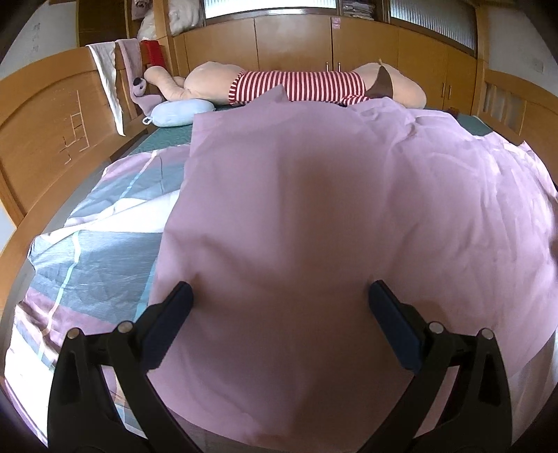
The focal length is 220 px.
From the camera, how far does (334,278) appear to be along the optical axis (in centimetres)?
11.9

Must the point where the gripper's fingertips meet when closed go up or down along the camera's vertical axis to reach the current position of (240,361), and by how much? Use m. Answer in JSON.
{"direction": "down", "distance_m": 0.040}

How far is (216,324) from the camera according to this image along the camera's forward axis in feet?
0.348

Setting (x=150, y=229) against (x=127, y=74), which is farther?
(x=127, y=74)

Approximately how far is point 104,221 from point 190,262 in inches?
11.60

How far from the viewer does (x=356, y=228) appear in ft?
0.441

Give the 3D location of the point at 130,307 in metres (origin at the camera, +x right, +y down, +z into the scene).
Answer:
(-0.183, 0.107, 0.201)

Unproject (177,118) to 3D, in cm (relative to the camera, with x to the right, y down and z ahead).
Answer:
(-38.7, -38.9, 67.8)

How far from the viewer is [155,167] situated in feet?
1.542

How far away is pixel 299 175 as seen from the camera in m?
0.157

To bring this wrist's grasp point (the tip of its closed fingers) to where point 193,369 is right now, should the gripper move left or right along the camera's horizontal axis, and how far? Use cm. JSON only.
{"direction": "left", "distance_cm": 4.8}

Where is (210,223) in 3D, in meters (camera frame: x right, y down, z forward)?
(-0.046, 0.002, 0.139)

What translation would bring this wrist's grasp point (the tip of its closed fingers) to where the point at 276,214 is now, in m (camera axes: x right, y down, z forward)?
(-0.002, -0.040, 0.011)

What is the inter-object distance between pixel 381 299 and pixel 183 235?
0.127 meters

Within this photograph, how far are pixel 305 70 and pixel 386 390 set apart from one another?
47.52 inches

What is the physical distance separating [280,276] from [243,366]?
57 mm

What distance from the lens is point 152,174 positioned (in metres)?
0.439

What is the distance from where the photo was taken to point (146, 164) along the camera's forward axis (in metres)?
0.496

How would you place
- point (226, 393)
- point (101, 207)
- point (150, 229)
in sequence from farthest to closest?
point (101, 207), point (150, 229), point (226, 393)

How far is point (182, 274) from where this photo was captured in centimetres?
12.1

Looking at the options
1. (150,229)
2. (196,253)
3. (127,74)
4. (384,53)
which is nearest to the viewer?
(196,253)

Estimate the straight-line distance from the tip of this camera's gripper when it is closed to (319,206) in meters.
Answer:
0.055

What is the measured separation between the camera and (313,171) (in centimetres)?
15.8

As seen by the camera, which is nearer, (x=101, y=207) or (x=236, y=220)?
(x=236, y=220)

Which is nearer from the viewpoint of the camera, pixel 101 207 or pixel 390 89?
pixel 101 207

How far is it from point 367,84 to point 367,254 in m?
0.838

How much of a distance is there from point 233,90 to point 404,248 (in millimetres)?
833
